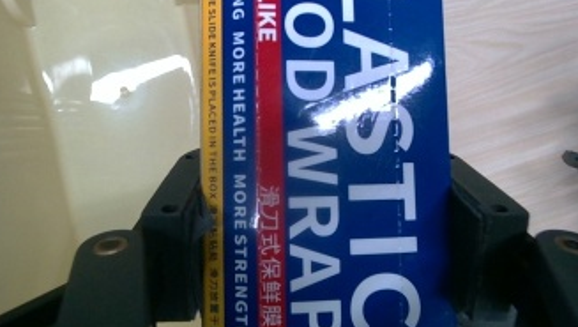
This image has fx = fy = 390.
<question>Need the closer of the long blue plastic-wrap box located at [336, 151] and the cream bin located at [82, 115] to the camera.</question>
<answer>The long blue plastic-wrap box.</answer>
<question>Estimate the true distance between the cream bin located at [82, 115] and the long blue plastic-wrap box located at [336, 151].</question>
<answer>0.32 meters.</answer>
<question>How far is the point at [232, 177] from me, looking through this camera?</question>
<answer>0.08 meters.</answer>
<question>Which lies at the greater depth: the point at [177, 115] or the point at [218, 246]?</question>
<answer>The point at [177, 115].</answer>
